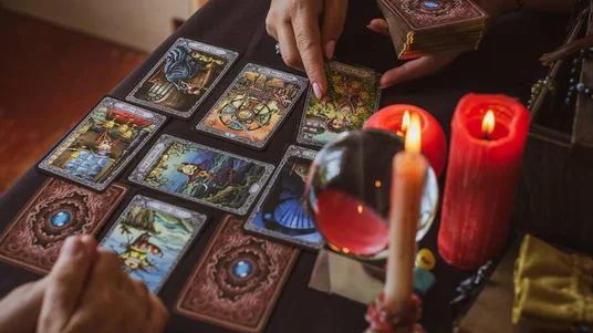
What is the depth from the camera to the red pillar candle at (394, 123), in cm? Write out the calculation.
Edge pixels: (368, 118), (443, 169)
Actual size parallel to the image plane ≈ 12.1 cm
Apparent size = √((443 − 368)² + (169 − 118)²) = 91 px
Focal length ≈ 670 px
Distance = focal length × actual size / apparent size = 670 × 12.1 / 91 = 89.1 cm
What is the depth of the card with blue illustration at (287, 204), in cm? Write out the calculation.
Edge pixels: (294, 145), (294, 244)
Actual size parallel to the image plane ≈ 13.2 cm
Apparent size = 244 − 145 = 99 px
Distance = focal length × actual size / apparent size = 670 × 13.2 / 99 = 89.3 cm
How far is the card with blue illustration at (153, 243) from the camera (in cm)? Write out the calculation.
Edge pixels: (204, 214), (151, 291)
Actual size parallel to the image plane ≈ 11.8 cm
Apparent size = √((204 − 151)² + (291 − 214)²) = 93 px
Distance = focal length × actual size / apparent size = 670 × 11.8 / 93 = 85.0 cm
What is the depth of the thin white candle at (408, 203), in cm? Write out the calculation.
Edge pixels: (413, 117), (399, 313)
Actual size parallel to the image plane ≈ 18.0 cm
Apparent size = √((413 − 399)² + (313 − 117)²) = 196 px
Distance = focal length × actual size / apparent size = 670 × 18.0 / 196 = 61.5 cm
